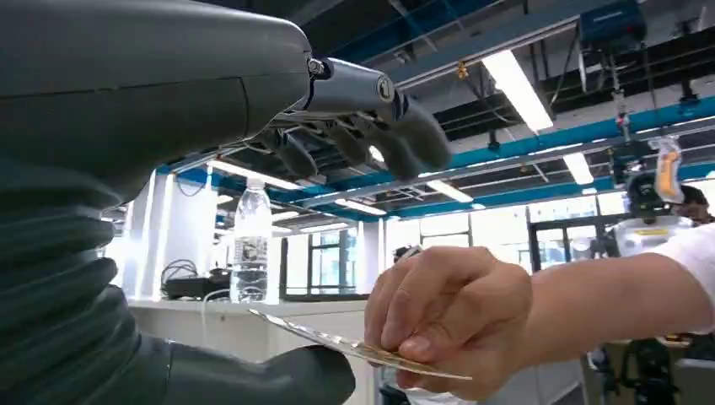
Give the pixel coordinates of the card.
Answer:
[354, 346]

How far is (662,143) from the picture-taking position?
147.3cm
